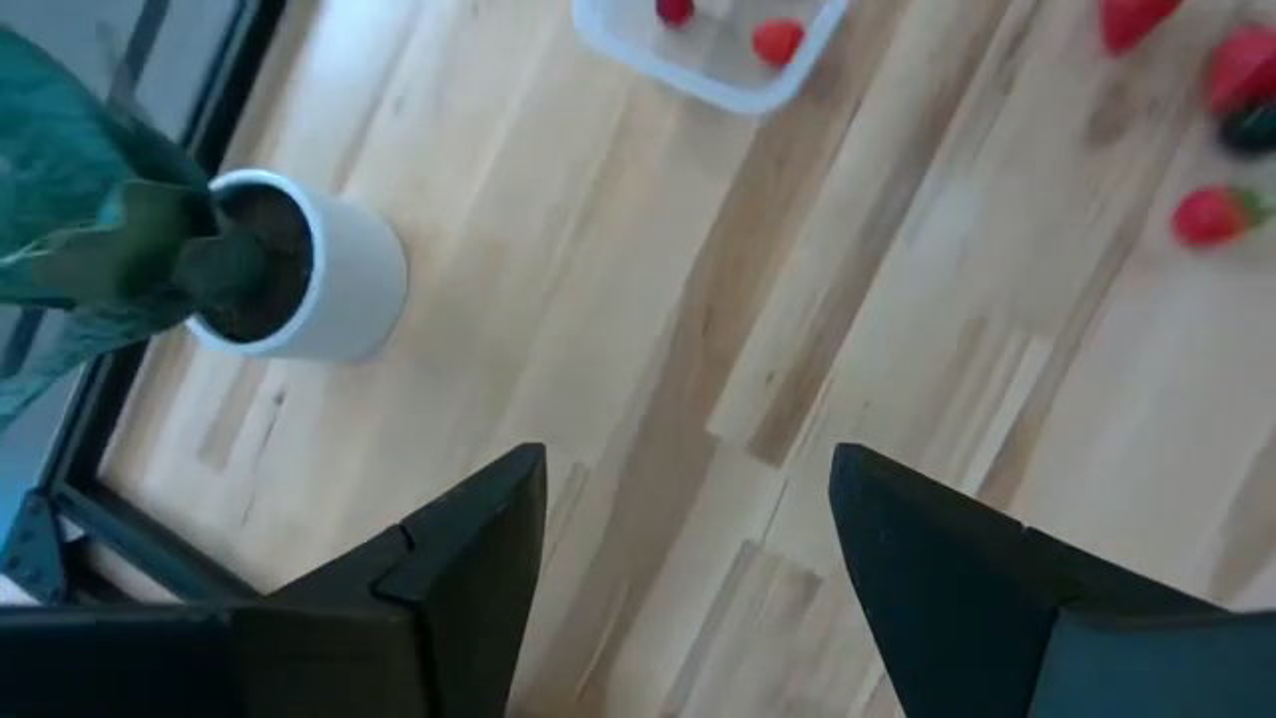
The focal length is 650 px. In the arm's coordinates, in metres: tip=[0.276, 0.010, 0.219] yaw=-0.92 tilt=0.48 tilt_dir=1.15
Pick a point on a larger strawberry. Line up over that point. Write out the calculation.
Larger strawberry: pixel (1243, 68)
Where the gripper would land: (774, 431)
Offset right in the picture ~ 0.202 m
Offset up in the picture ~ 0.157 m
Picture right, in the arm's axes = (cos(yaw), sin(yaw)) = (cos(-0.92), sin(-0.92)) = (0.606, -0.796)
Picture up, in the arm's axes = (-sin(yaw), cos(yaw)) = (0.796, 0.606)
Move = offset right * picture right + offset up * picture up = 0.202 * (0.606, -0.796) + 0.157 * (0.796, 0.606) = (0.247, -0.066) m
Goal = tip + move = (0.276, 0.010) + (0.247, -0.066) = (0.523, -0.056) m
Distance to move = sqrt(0.247**2 + (-0.066)**2) = 0.256 m
Lined up before moving (within 0.02 m)? 0.256 >= 0.02, so no
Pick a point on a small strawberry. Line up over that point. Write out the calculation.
Small strawberry: pixel (1221, 210)
Where the gripper would land: (774, 431)
Offset right in the picture ~ 0.196 m
Offset up in the picture ~ 0.097 m
Picture right, in the arm's axes = (cos(yaw), sin(yaw)) = (cos(-0.92), sin(-0.92)) = (0.606, -0.796)
Picture up, in the arm's axes = (-sin(yaw), cos(yaw)) = (0.796, 0.606)
Move = offset right * picture right + offset up * picture up = 0.196 * (0.606, -0.796) + 0.097 * (0.796, 0.606) = (0.196, -0.097) m
Goal = tip + move = (0.276, 0.010) + (0.196, -0.097) = (0.472, -0.087) m
Distance to move = sqrt(0.196**2 + (-0.097)**2) = 0.219 m
Lined up before moving (within 0.02 m)? 0.219 >= 0.02, so no
